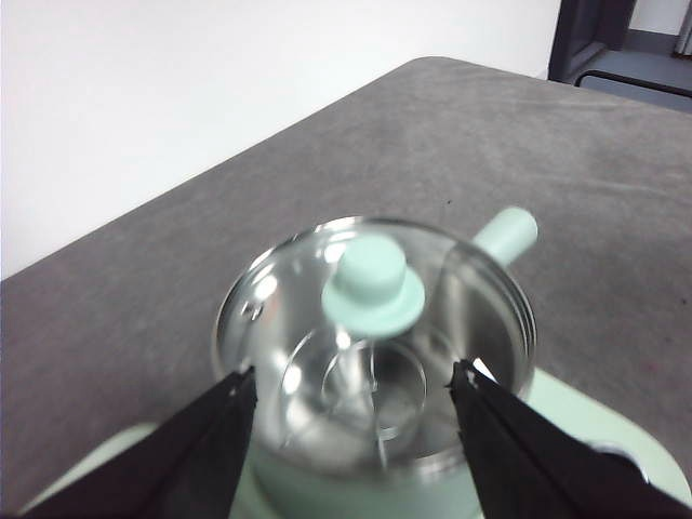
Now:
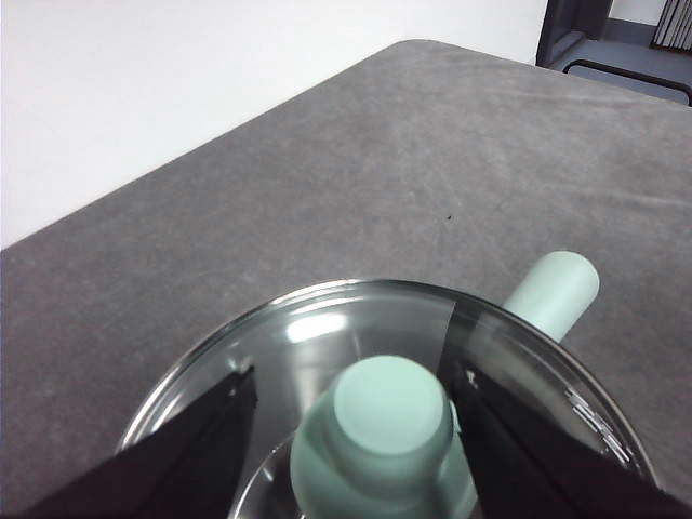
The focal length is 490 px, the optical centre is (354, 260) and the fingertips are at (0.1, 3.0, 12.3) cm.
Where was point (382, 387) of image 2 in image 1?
[371, 256]
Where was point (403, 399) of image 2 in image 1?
[382, 260]
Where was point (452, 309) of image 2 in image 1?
[428, 238]
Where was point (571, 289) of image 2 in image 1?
[516, 232]
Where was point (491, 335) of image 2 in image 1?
[451, 253]
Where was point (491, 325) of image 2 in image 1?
[451, 246]
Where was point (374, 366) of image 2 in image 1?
[364, 243]
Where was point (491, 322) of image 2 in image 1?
[450, 243]
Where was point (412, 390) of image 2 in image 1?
[387, 256]
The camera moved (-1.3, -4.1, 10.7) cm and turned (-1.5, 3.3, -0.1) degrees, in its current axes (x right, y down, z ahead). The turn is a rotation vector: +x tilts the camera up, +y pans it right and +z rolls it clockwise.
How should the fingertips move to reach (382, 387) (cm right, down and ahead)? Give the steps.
In image 1: (371, 256)
Lens distortion: small
With the camera's turn undone = (371, 256) rotated by (1.5, -3.3, 0.1) degrees = (343, 243)
Parallax in y = 243 - 387 = -144 px
Pixels from centre = 243 - 260 = -17 px
Depth = (focal length * move down - pixels from centre * move ahead) / parallax = (490 * (-4.1) - (-17) * 10.7) / (-144) = (-2009 - (-181.9)) / (-144) = -1827.1 / (-144) = 12.7 cm
Right of the camera = (x - centre x) * depth / focal length = (382 - 354) * 12.7 / 490 = 0.7 cm
Down from the camera = (y - centre y) * depth / focal length = (387 - 260) * 12.7 / 490 = 3.3 cm
From the fingertips = (right, down, depth) - fingertips = (0.7, 3.3, 12.7) - (0.1, 3.0, 12.3) = (0.6, 0.3, 0.4) cm
Would the fingertips close on that exact spot? yes
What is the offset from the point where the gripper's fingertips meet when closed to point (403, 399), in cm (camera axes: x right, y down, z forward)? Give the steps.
In image 1: (382, 260)
Lens distortion: small
With the camera's turn undone = (382, 260) rotated by (1.5, -3.3, 0.1) degrees = (354, 247)
Parallax in y = 247 - 399 = -152 px
Pixels from centre = 247 - 260 = -13 px
Depth = (focal length * move down - pixels from centre * move ahead) / parallax = (490 * (-4.1) - (-13) * 10.7) / (-152) = (-2009 - (-139.1)) / (-152) = -1869.9 / (-152) = 12.3 cm
Right of the camera = (x - centre x) * depth / focal length = (403 - 354) * 12.3 / 490 = 1.2 cm
Down from the camera = (y - centre y) * depth / focal length = (399 - 260) * 12.3 / 490 = 3.5 cm
From the fingertips = (right, down, depth) - fingertips = (1.2, 3.5, 12.3) - (0.1, 3.0, 12.3) = (1.1, 0.5, 0.0) cm
Would the fingertips close on that exact spot? yes
